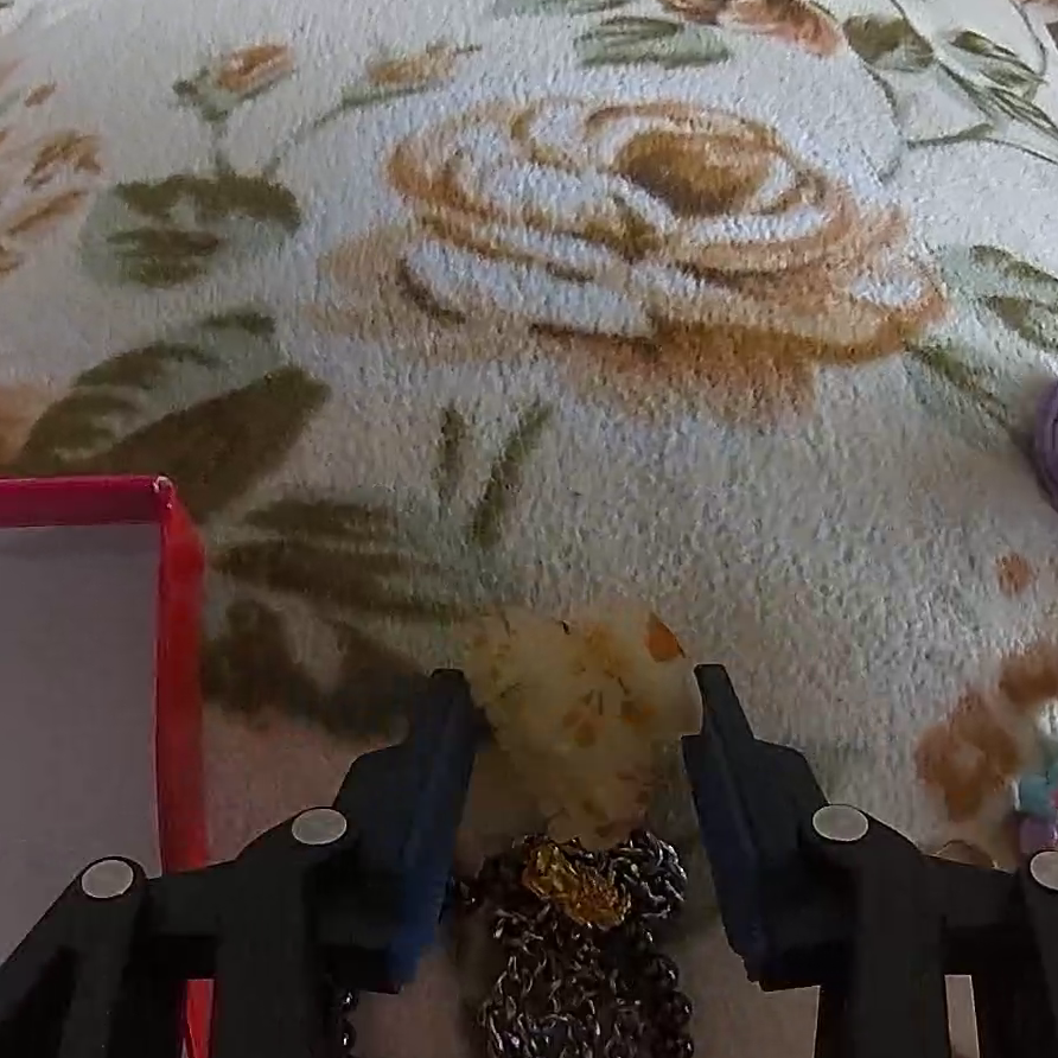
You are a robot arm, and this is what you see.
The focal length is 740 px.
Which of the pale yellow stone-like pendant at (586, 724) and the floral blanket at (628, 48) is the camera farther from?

The floral blanket

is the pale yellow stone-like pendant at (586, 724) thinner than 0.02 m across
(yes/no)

No

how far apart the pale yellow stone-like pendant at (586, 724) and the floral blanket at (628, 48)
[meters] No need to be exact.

~0.22 m

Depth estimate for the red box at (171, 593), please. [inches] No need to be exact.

~4 in

